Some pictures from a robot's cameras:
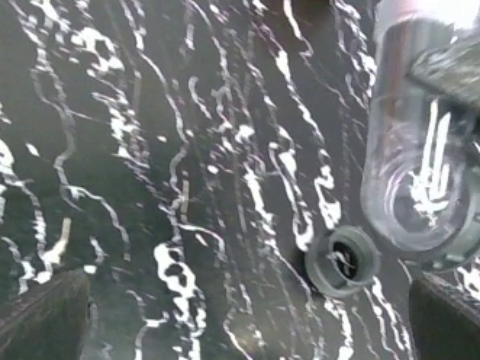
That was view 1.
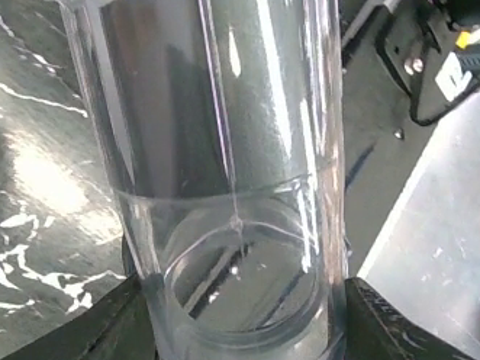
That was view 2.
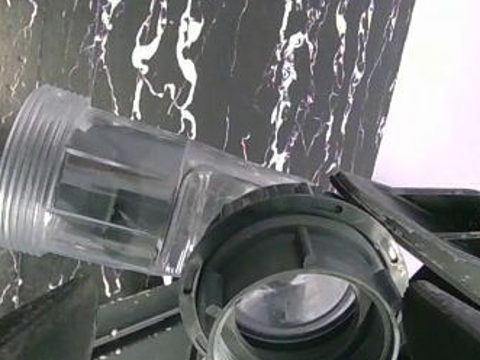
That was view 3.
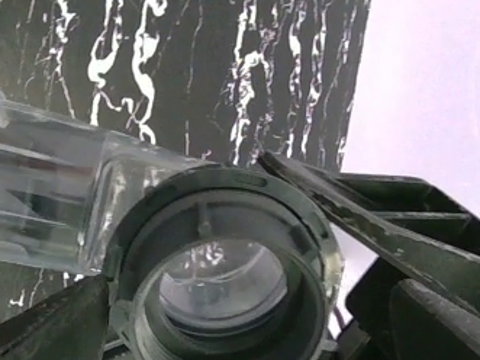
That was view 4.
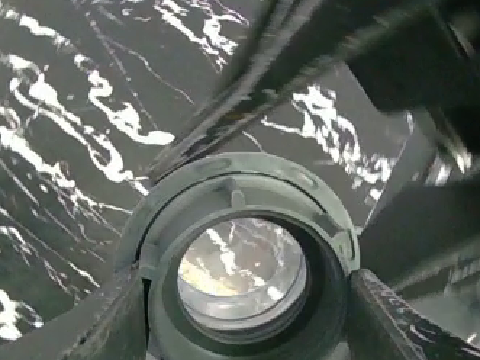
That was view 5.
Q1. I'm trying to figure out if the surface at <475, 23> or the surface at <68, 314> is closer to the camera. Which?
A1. surface at <68, 314>

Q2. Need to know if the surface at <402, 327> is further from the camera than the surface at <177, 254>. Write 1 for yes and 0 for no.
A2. 0

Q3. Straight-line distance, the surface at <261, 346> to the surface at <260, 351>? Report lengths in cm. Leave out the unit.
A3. 0.2

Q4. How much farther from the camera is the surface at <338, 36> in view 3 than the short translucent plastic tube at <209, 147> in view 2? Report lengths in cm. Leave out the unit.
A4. 47.3

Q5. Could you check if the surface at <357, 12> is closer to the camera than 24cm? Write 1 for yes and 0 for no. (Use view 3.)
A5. 0

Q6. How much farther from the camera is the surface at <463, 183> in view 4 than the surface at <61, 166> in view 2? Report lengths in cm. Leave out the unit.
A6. 43.0

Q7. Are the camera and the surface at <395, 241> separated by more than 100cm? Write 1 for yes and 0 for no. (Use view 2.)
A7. 0

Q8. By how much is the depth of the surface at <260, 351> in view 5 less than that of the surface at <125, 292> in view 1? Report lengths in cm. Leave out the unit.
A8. 24.5

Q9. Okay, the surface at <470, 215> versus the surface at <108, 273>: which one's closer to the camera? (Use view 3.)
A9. surface at <470, 215>

